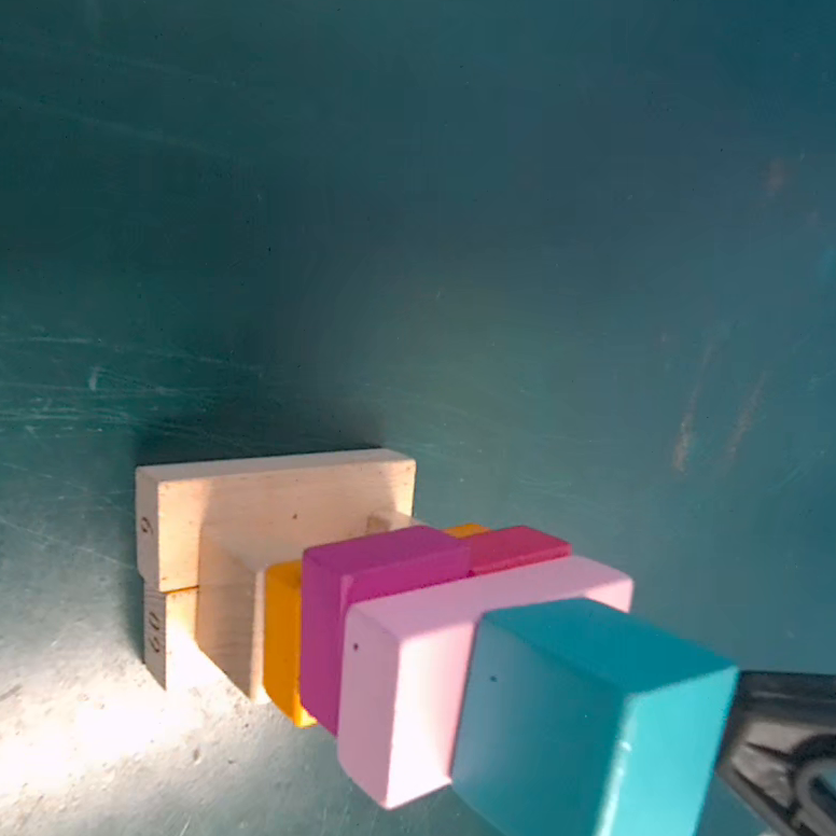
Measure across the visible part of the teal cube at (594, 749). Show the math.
Physical span ≈ 3.9 cm
Edges: (462, 715), (711, 780)
Span in the image = √((711 − 462)² + (780 − 715)²) = 257 px
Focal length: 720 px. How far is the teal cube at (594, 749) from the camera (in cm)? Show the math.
Depth = focal length × physical span / span in the image = 720 × 3.9 / 257 = 10.9 cm
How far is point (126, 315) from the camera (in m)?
0.157
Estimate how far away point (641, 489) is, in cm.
29.5
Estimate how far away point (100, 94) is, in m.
0.142
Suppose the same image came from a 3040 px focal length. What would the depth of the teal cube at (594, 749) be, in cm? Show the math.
Depth = focal length × physical span / span in the image = 3040 × 3.9 / 257 = 46.1 cm
